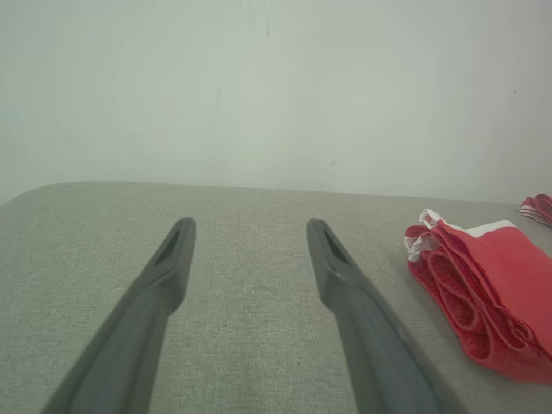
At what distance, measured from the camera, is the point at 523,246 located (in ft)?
0.950

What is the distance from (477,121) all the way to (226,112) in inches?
22.37

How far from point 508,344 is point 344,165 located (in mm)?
504

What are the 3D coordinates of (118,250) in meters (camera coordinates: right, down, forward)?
(-0.164, 0.046, 0.276)

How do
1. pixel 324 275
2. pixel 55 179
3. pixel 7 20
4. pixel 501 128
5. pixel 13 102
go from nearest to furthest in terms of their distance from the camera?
pixel 324 275, pixel 7 20, pixel 13 102, pixel 55 179, pixel 501 128

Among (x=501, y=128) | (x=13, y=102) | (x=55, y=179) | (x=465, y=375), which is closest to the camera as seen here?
(x=465, y=375)

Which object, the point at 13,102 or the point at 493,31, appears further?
the point at 493,31

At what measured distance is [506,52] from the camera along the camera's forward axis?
2.010ft

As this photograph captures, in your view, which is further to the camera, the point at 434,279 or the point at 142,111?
the point at 142,111

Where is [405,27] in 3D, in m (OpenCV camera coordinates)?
(0.248, -0.346, 0.551)

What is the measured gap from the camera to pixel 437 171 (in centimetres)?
72.4

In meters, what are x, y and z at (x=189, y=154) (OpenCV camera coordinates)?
(-0.189, -0.114, 0.593)

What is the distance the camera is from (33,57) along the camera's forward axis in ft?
1.476

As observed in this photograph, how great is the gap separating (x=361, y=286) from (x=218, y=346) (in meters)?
0.167

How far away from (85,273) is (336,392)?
232 millimetres

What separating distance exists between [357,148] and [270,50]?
28.6cm

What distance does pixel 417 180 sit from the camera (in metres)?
0.725

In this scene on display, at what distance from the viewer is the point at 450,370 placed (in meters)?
0.223

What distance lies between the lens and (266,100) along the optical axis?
22.38 inches

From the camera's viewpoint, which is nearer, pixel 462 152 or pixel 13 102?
pixel 13 102

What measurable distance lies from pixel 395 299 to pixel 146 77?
54.3 centimetres

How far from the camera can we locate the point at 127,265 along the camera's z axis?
260mm

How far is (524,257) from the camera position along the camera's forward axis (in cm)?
27.4
